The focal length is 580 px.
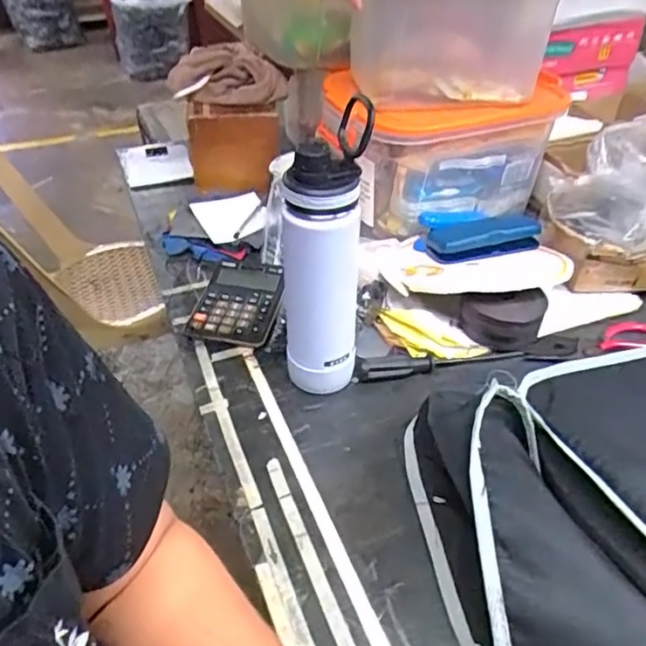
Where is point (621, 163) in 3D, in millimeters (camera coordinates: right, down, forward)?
(430, -229, 835)

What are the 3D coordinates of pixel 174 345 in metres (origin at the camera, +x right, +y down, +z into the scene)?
(-0.181, 0.027, 0.707)

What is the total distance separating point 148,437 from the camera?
0.373 metres

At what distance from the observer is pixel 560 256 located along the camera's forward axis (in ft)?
2.549

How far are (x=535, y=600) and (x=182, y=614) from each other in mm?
237

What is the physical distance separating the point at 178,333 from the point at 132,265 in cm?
86.6

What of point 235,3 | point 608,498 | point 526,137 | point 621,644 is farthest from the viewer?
point 235,3

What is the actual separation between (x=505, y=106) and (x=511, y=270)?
238 millimetres

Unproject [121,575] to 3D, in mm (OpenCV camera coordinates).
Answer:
(-121, 151, 349)

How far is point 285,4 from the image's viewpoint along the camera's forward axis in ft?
3.061

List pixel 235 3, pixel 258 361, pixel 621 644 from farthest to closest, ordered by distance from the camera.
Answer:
pixel 235 3, pixel 258 361, pixel 621 644

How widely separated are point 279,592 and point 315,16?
2.639 feet

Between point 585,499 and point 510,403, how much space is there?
0.315ft

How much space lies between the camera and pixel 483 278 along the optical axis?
77.1 centimetres

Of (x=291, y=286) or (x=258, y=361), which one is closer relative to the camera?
(x=291, y=286)

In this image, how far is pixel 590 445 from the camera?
48.3 cm

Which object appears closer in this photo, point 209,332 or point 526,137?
point 209,332

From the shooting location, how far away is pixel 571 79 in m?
1.079

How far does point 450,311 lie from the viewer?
2.342 feet

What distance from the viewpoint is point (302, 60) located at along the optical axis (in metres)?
0.924

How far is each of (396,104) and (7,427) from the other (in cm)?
70.6

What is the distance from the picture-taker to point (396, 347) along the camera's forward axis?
706mm
